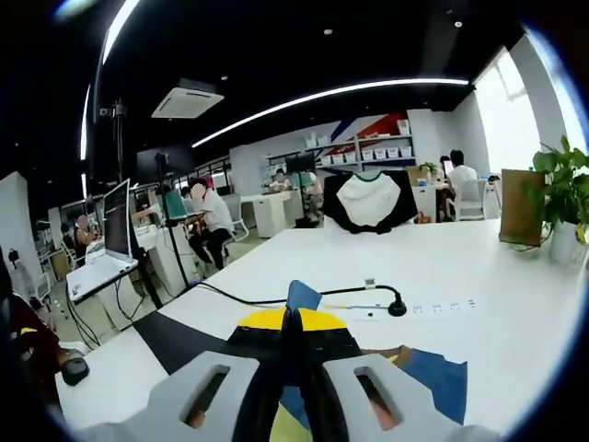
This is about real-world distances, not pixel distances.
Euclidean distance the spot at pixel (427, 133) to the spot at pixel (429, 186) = 2.67 m
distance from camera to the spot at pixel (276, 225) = 3.51 m
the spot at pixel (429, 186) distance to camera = 2.10 m
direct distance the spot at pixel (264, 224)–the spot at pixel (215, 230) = 1.46 m
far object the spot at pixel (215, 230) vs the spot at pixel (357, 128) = The spot at pixel (357, 128)
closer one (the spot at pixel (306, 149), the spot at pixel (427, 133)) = The spot at pixel (427, 133)
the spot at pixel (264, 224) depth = 3.53 m
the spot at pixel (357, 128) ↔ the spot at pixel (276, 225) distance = 3.43 m
